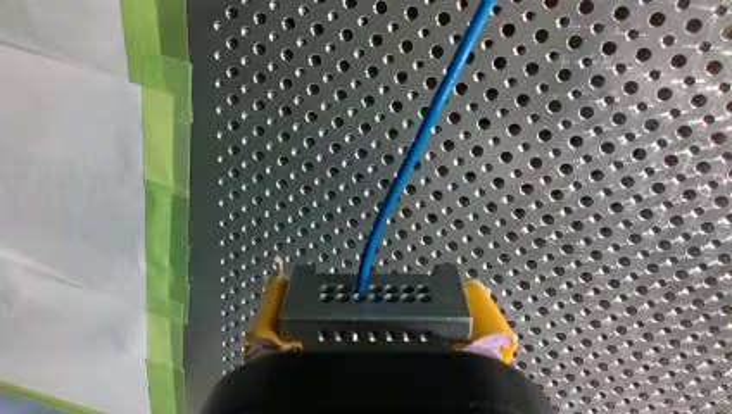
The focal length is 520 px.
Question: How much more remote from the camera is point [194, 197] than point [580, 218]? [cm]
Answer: 6.7

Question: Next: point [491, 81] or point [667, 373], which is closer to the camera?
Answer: point [491, 81]

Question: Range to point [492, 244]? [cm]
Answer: 39.7

